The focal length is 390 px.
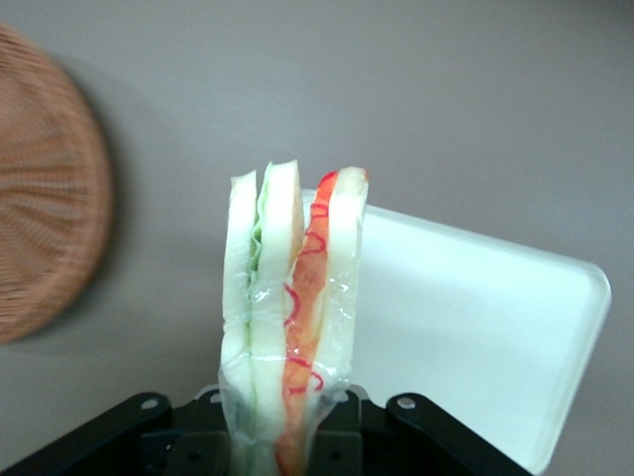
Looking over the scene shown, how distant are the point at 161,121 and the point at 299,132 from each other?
0.439 ft

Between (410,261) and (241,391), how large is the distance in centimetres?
32.2

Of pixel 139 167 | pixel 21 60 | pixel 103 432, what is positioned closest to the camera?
pixel 103 432

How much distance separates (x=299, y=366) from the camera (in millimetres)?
104

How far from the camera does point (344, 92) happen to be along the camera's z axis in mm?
381

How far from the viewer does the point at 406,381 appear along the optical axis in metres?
0.423

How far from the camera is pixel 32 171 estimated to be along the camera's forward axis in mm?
355

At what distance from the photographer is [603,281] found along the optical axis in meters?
0.412

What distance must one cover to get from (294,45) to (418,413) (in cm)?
36.1

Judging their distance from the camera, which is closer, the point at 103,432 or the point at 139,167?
the point at 103,432

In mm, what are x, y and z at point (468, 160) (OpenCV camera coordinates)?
(154, -86, 398)

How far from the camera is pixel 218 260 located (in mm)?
393

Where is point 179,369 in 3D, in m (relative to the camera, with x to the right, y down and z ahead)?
(-0.149, 0.134, 0.408)

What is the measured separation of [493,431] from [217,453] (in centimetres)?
43.9

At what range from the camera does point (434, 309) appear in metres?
0.412

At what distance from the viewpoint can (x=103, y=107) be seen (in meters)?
0.365

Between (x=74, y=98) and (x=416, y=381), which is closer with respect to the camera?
(x=74, y=98)

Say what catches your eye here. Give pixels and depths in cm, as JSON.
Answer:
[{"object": "sandwich", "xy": [292, 316], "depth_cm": 10.8}, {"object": "reddish-brown wicker basket", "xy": [45, 248], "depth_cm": 36.6}, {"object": "cream tray", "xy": [476, 347], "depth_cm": 41.7}]
